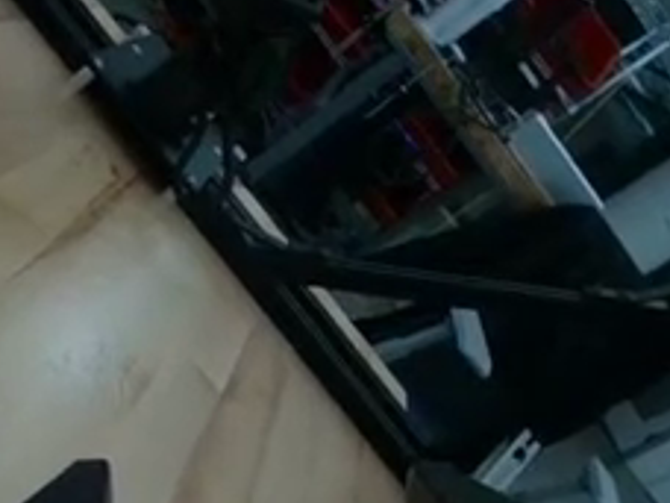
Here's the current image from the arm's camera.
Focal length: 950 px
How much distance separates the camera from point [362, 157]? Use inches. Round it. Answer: The depth is 139 inches.
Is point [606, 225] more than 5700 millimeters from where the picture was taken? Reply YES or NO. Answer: NO.
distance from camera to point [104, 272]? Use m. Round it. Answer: Depth: 0.55 meters.
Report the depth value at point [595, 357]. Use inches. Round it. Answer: The camera is 29 inches from point [595, 357].
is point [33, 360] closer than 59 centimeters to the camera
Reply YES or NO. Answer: YES.
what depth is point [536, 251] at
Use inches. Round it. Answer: The camera is 93 inches from point [536, 251].
